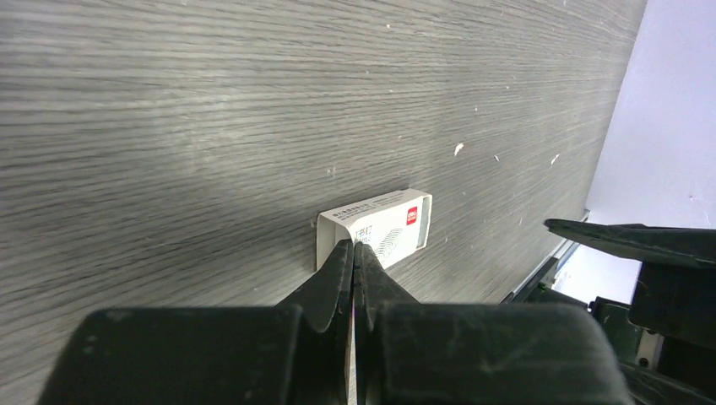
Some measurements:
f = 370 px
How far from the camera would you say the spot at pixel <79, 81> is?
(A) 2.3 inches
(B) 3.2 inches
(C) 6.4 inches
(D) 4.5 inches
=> (B) 3.2 inches
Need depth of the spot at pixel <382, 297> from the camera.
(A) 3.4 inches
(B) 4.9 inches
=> (A) 3.4 inches
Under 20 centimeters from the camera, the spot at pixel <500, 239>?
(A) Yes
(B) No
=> (B) No
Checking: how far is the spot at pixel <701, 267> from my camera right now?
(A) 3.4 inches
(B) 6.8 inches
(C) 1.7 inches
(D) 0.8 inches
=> (B) 6.8 inches
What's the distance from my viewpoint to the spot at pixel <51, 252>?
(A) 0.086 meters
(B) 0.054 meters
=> (A) 0.086 meters
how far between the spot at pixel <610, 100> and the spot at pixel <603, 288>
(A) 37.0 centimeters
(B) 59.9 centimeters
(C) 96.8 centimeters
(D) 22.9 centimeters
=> (A) 37.0 centimeters
